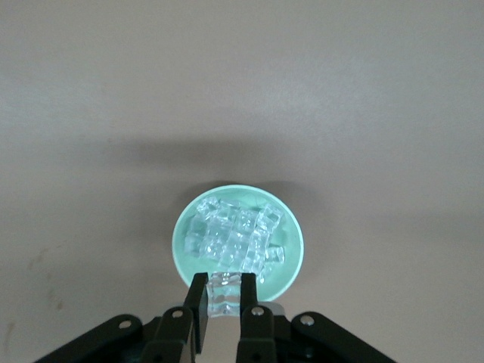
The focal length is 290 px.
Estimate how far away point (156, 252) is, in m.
0.362
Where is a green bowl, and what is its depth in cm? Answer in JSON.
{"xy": [288, 236], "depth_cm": 32.7}
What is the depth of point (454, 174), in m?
0.326
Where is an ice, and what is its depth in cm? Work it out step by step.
Position in the image: (224, 283)
Edges: (223, 272), (223, 315)
Size in pixels = 315 − 272 = 43 px
Actual size ≈ 2.1 cm
Distance from the camera = focal length × actual size / size in pixels = 290 × 2.1 / 43 = 14.2 cm
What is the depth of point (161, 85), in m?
0.323
